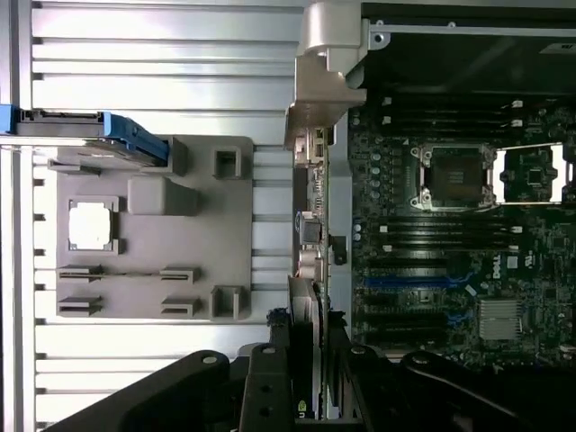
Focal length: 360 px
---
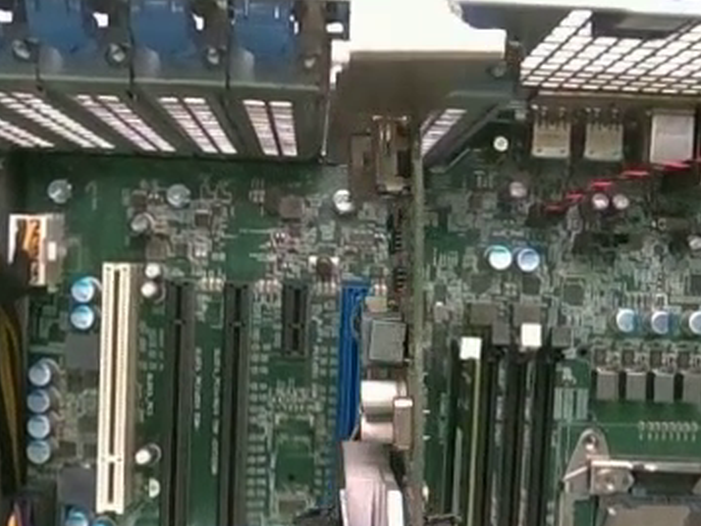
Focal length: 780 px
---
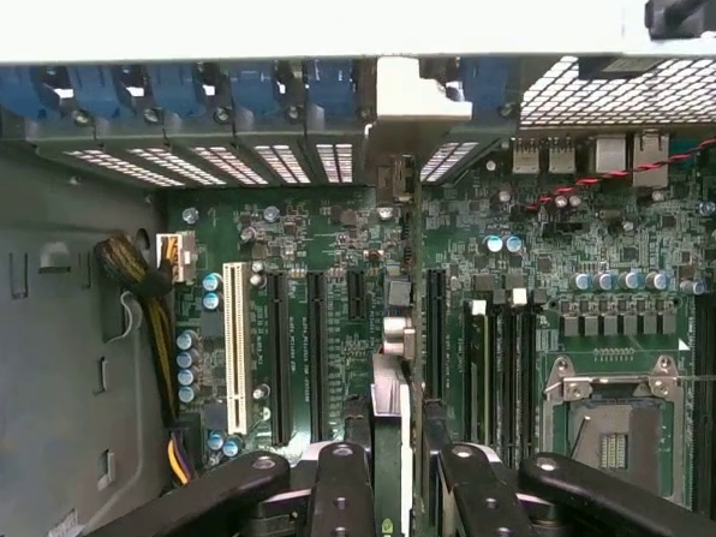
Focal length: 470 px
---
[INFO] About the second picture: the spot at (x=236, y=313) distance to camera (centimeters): 26.7
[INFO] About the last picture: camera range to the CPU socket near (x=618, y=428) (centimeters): 24.7
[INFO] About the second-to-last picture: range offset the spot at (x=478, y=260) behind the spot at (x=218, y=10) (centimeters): 11.6
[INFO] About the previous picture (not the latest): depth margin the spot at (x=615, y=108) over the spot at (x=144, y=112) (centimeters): 6.0
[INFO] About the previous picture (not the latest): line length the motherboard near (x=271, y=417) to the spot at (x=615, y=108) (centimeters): 15.6
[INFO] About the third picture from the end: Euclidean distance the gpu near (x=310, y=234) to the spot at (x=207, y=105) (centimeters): 30.3
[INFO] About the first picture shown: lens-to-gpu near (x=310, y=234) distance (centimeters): 14.9
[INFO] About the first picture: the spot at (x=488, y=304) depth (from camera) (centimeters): 38.9
